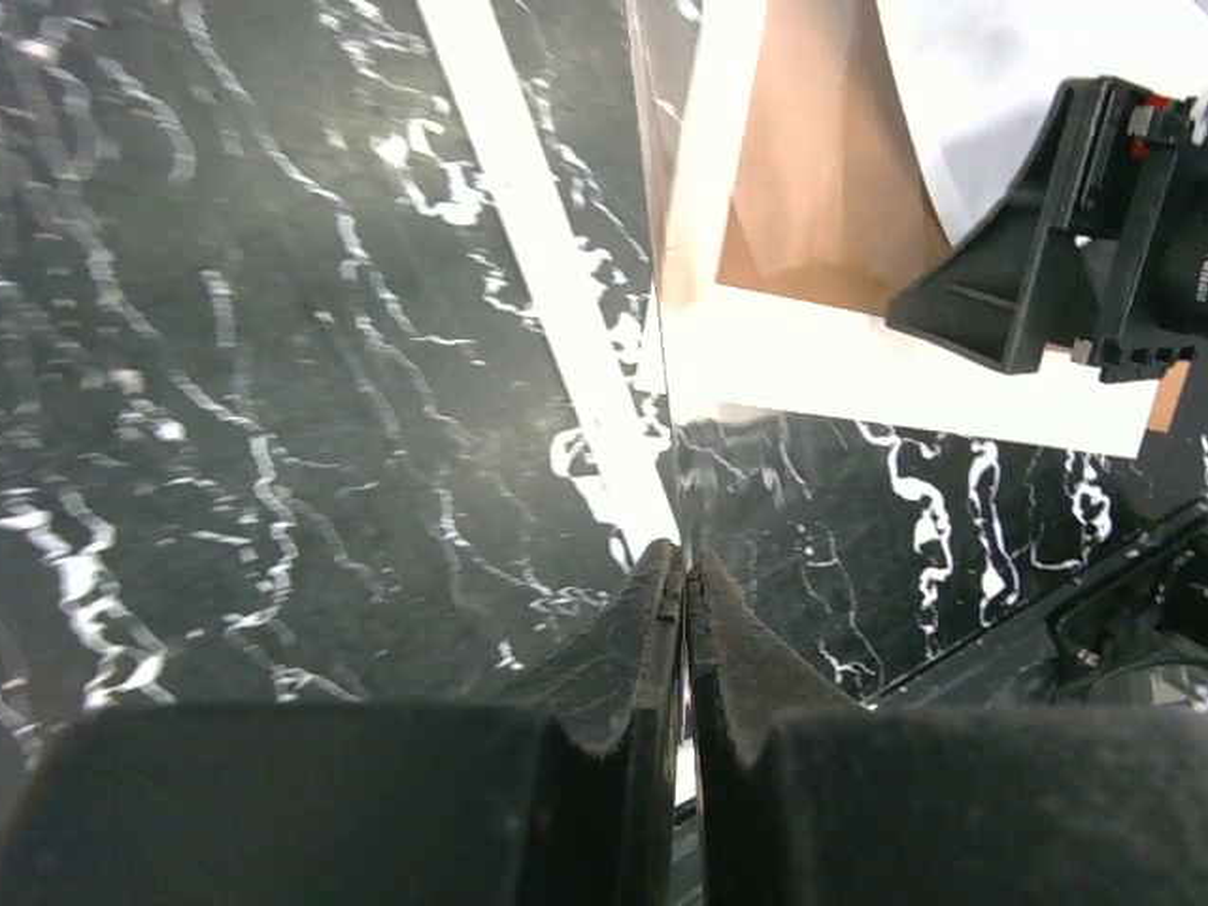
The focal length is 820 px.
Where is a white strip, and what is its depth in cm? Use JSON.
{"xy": [486, 70], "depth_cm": 30.0}
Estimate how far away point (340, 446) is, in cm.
31.8
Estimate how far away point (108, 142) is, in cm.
26.6
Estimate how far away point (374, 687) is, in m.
0.350
